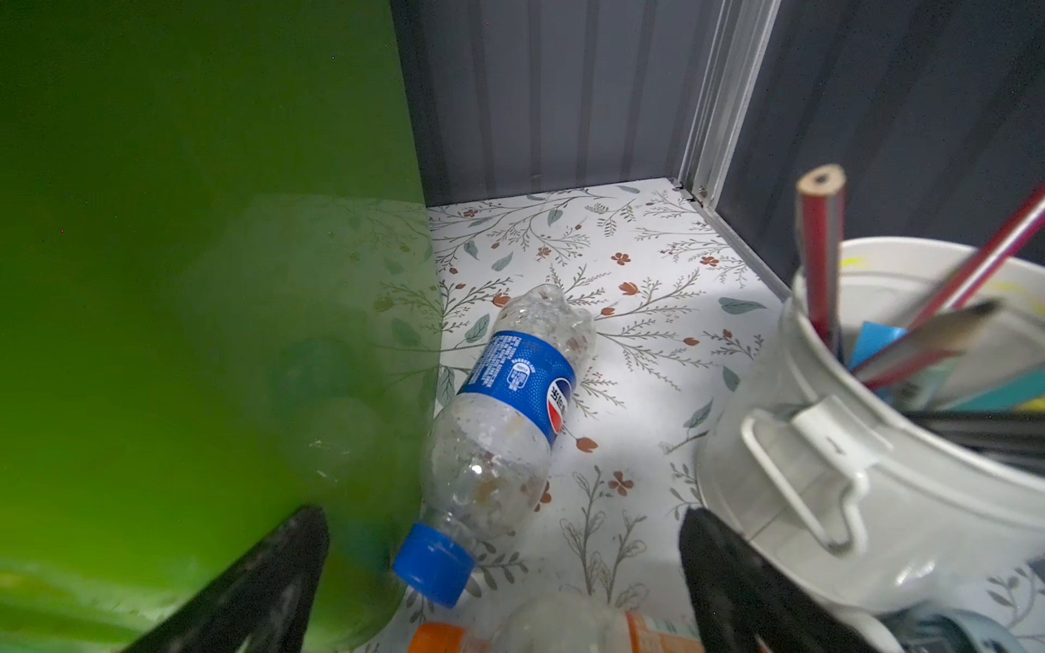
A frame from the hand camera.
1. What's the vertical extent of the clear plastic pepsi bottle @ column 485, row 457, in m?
0.059 meters
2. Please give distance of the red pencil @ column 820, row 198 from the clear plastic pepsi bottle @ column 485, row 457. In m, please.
0.139 meters
